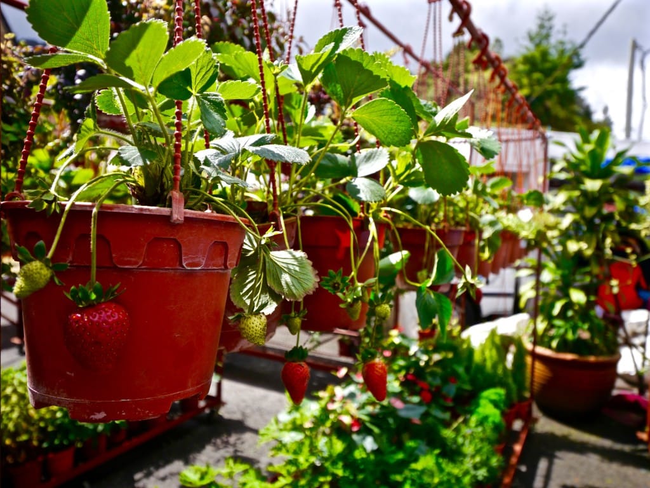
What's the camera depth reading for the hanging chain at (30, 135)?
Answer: 61.1 cm
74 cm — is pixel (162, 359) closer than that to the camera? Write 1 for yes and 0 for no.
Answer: 1
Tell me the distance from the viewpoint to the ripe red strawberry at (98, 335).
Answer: 53.1 cm
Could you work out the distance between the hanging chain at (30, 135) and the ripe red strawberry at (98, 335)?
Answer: 18.3 cm
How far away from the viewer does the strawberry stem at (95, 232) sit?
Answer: 53.8 cm
